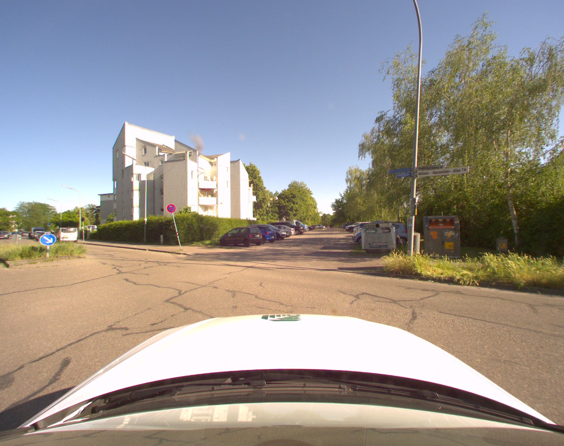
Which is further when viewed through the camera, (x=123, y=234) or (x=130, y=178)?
(x=130, y=178)

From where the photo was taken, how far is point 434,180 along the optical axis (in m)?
14.7

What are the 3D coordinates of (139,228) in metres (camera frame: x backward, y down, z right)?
(-25.06, 0.56, -15.23)

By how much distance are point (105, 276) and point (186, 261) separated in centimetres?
372

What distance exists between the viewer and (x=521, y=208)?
10617 mm

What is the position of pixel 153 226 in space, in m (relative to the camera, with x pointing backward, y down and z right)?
(-23.40, 0.32, -12.78)

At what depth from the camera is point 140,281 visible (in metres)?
6.93

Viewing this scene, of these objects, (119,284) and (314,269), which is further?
(314,269)

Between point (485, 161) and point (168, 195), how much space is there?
37.8m

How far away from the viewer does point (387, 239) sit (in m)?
11.1

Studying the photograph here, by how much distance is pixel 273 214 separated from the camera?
250 ft

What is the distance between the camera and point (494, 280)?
6.31m

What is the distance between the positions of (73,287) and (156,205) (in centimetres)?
3831

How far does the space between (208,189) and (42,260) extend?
1216 inches

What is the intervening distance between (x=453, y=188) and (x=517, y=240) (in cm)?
340

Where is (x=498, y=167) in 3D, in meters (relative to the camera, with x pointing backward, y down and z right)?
(-9.71, -2.18, 8.65)

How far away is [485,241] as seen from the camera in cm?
1259

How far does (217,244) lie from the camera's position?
19370mm

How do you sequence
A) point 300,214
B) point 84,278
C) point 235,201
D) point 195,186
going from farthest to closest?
point 300,214 → point 235,201 → point 195,186 → point 84,278

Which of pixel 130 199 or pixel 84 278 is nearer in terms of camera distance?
pixel 84 278

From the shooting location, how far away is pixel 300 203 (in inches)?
3079

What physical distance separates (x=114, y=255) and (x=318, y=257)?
40.5ft

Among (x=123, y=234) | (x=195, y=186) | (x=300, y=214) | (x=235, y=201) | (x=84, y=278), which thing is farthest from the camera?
(x=300, y=214)
